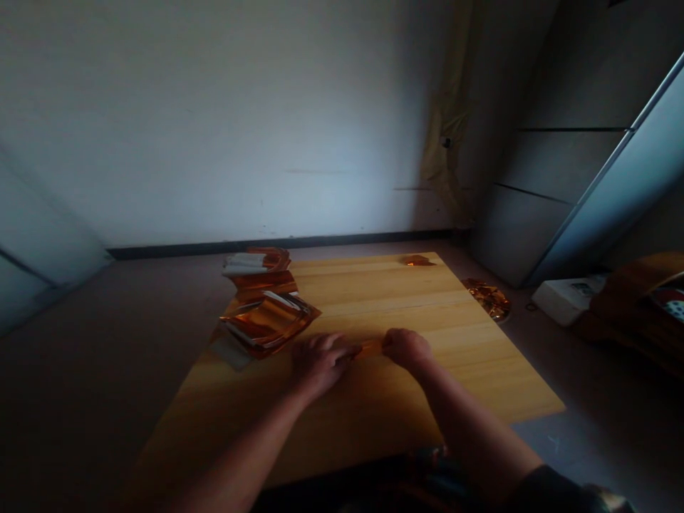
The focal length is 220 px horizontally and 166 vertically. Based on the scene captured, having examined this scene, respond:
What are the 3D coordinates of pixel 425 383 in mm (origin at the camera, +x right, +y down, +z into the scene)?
(114, 236, 299)

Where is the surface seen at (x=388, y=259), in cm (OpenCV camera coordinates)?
(15.5, 1.3, 73.0)

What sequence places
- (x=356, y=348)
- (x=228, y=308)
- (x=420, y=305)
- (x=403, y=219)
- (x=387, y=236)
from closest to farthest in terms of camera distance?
1. (x=356, y=348)
2. (x=420, y=305)
3. (x=228, y=308)
4. (x=403, y=219)
5. (x=387, y=236)

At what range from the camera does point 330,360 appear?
39.5cm

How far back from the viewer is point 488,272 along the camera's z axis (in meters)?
1.352

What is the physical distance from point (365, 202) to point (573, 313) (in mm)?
1524

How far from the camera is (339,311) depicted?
0.556 m

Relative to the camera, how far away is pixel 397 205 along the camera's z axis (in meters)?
1.673

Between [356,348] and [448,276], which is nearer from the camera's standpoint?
[356,348]

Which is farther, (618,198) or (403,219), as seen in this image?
(403,219)

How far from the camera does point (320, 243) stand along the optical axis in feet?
6.693

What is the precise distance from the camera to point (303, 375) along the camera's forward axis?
0.377 meters

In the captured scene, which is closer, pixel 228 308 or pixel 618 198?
pixel 228 308

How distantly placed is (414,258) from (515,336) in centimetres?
101.2

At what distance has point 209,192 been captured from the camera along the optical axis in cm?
172.9

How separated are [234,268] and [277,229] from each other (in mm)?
1281

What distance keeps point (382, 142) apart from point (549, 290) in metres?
1.533

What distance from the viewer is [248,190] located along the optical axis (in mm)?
1700

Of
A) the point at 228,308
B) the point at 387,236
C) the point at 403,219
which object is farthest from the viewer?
the point at 387,236

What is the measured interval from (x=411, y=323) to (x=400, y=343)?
0.141m

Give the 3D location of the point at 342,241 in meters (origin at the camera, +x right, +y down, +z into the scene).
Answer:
(0.009, -0.169, 1.990)

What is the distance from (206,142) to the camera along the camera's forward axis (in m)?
1.598

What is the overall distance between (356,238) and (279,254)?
1.279m
